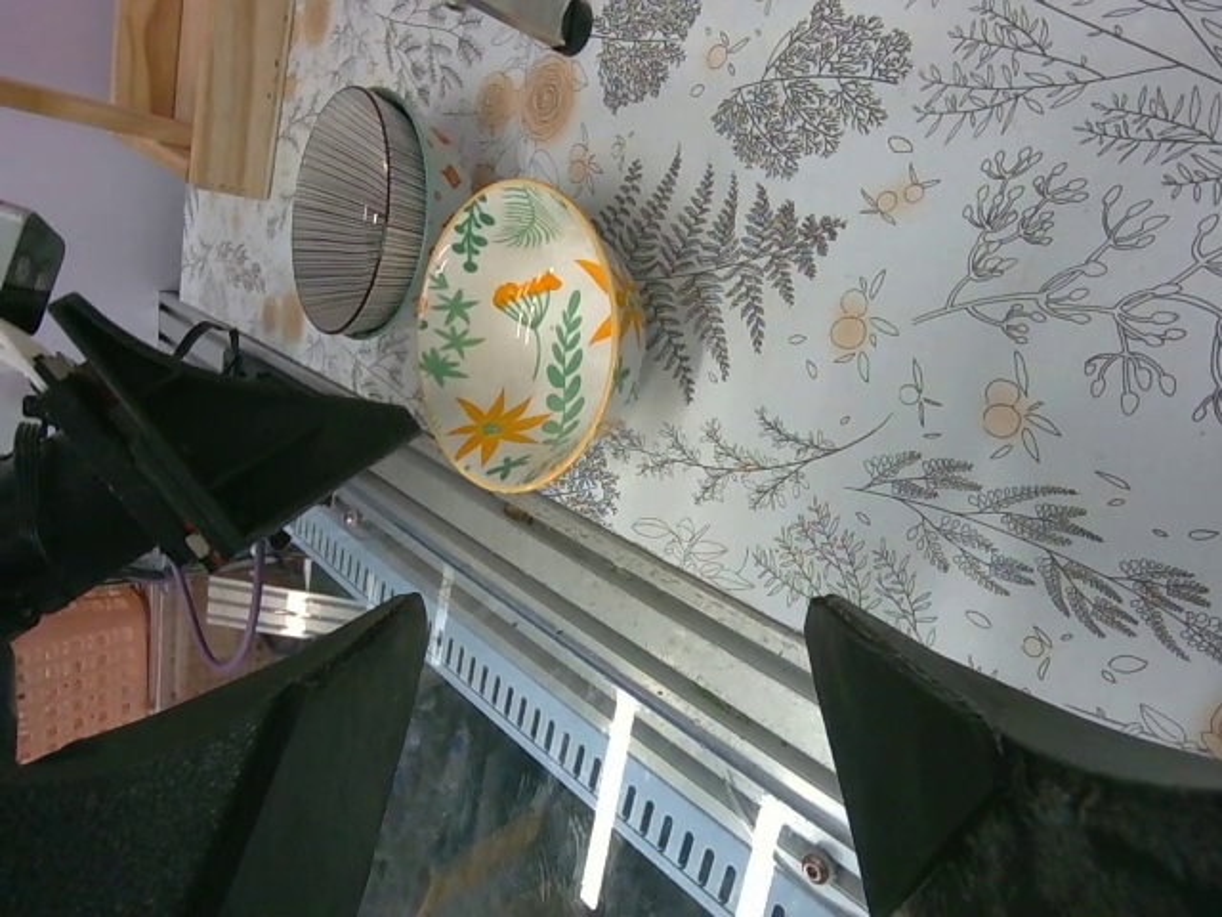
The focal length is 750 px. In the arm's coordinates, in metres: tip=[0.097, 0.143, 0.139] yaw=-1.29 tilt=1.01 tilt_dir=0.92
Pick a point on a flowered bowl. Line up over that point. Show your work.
Flowered bowl: at (531, 316)
Going straight down, the gripper lands at: (900, 484)
Error right in the image ~ -0.172 m
Error up in the image ~ 0.062 m
Image right, in the arm's axes = (cos(yaw), sin(yaw)) = (cos(-1.29), sin(-1.29)) = (0.277, -0.961)
Image up, in the arm's axes = (-sin(yaw), cos(yaw)) = (0.961, 0.277)
Move = error right * image right + error up * image up = -0.172 * (0.277, -0.961) + 0.062 * (0.961, 0.277) = (0.012, 0.182) m
Goal = tip + move = (0.097, 0.143) + (0.012, 0.182) = (0.109, 0.325) m
Distance to move = sqrt(0.012**2 + 0.182**2) = 0.182 m
Lined up before moving (within 0.02 m)? 0.182 >= 0.02, so no
